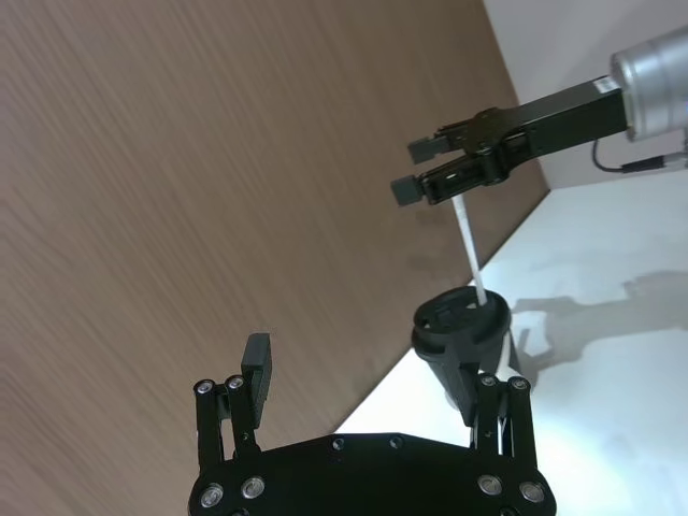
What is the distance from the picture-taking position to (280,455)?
0.128m

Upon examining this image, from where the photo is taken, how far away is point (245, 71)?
0.415 m

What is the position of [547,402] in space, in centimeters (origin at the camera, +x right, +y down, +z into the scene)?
(18.2, 12.6, 37.3)

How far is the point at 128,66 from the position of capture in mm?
351

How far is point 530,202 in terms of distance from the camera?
2.364 ft

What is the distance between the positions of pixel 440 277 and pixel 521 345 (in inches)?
6.36

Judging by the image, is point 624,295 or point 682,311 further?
point 624,295

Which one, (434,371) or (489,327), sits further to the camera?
(434,371)

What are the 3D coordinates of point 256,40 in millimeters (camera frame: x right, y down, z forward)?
(-87, -221, 422)

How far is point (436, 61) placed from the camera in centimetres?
58.6

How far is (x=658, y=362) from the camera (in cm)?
35.5

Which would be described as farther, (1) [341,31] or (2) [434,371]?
(1) [341,31]

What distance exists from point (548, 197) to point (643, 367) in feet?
1.421

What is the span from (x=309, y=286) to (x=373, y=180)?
0.512ft

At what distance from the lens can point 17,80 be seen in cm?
30.7

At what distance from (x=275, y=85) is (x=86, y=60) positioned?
17.0cm

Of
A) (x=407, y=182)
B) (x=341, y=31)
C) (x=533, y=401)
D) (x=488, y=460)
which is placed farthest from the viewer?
(x=341, y=31)

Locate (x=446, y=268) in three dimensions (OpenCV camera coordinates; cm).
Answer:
(14.6, 1.1, 59.3)

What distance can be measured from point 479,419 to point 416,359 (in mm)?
381

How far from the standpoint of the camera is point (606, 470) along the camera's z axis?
0.301 m

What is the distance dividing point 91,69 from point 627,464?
0.503 meters

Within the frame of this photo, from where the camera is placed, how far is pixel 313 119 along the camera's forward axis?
46.2cm

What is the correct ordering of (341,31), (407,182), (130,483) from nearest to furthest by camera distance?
(407,182) < (130,483) < (341,31)
